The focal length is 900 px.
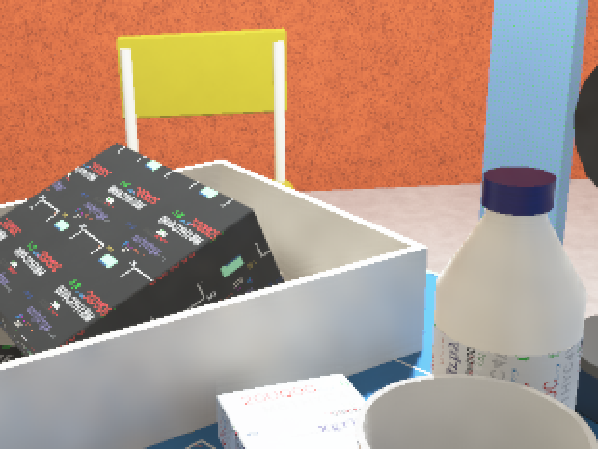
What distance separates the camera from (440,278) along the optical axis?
42.3 centimetres

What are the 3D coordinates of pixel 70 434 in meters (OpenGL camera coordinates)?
(-0.124, -0.114, -0.476)

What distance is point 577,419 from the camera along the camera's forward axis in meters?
0.372

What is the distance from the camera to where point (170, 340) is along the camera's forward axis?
19.56 inches

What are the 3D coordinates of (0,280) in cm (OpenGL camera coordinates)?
(-19.5, -3.7, -57.0)

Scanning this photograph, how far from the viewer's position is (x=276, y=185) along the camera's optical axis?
721mm

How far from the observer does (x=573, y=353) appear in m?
0.408

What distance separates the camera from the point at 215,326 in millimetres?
512

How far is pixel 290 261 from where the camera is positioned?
0.725 metres

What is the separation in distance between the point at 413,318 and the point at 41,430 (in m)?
0.260

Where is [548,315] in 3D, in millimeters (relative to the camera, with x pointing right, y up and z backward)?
(105, -38, -393)

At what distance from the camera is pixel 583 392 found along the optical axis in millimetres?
537

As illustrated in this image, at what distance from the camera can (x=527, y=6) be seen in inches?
67.92
